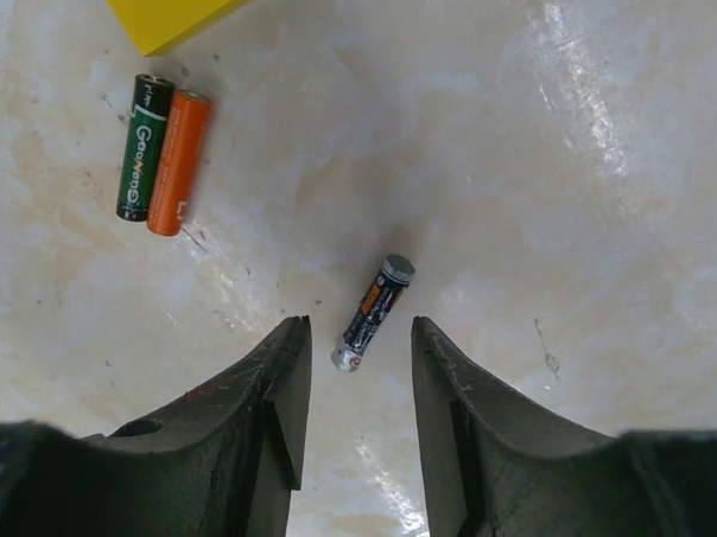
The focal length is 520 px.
- gripper lateral delta to the orange-and-dark battery near 191,107 (cm; count right as positive): -4.5
- left/right shift for the yellow block (cm; count right as positive): -4.7
- forward reach from fingertips to the orange-and-dark battery near 191,107 (cm): 4.0
